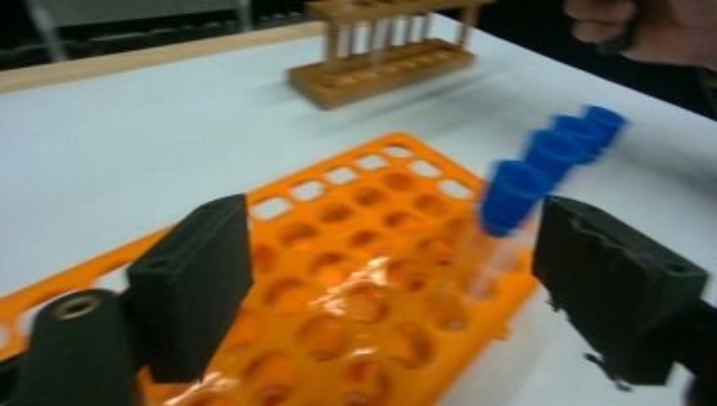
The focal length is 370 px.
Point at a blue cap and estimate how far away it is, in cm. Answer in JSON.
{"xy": [521, 185], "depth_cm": 9.9}
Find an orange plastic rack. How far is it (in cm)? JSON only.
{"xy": [342, 339], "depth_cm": 13.6}
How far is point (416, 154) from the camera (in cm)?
22.6
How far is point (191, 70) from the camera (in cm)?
38.0
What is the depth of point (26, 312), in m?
0.131
